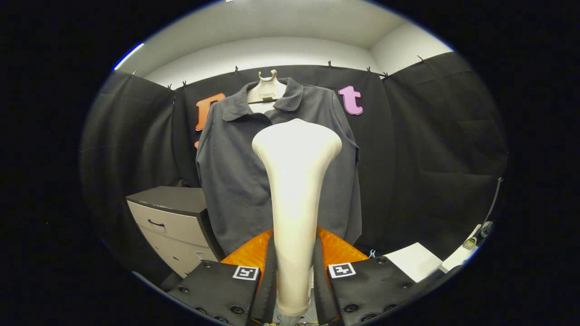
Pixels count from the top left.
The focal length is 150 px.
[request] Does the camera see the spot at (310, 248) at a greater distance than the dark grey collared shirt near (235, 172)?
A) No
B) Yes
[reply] A
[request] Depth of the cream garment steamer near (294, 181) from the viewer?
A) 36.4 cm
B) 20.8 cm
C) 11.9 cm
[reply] C
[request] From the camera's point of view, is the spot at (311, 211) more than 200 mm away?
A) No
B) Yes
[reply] A
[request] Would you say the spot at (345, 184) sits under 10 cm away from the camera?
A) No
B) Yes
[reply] A
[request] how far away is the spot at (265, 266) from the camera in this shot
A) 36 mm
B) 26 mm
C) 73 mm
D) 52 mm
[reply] C
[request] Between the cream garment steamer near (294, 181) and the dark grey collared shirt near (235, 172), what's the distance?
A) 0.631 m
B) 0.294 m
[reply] B
